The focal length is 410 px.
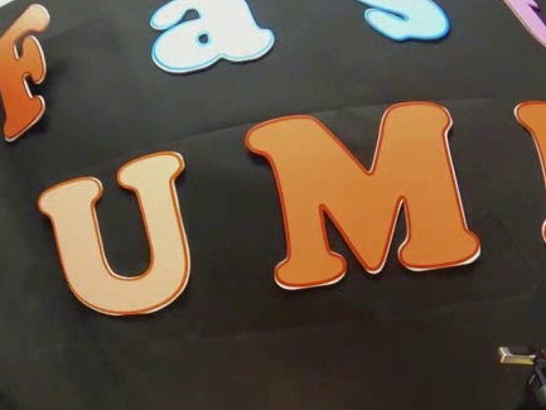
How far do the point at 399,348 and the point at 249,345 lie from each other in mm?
268

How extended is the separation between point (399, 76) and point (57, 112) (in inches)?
27.11

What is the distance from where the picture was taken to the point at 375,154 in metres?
0.694

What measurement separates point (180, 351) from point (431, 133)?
0.644m

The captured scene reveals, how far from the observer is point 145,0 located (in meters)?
0.770

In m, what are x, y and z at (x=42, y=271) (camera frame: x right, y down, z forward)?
(-0.465, 0.143, 0.709)

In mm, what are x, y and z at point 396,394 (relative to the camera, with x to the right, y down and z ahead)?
(248, 351, 632)

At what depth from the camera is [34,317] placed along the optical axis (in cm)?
67.6

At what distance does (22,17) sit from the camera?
790 mm

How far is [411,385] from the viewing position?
2.068 feet

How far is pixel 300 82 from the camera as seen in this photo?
2.380 ft

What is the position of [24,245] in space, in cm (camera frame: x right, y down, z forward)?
(-50.9, 7.9, 71.7)

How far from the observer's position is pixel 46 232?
2.386ft

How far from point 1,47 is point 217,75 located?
56.8 cm

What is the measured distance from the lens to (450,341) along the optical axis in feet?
2.104

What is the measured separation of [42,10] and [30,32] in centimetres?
7.6

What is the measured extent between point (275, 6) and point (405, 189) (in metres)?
0.467

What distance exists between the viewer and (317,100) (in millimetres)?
720
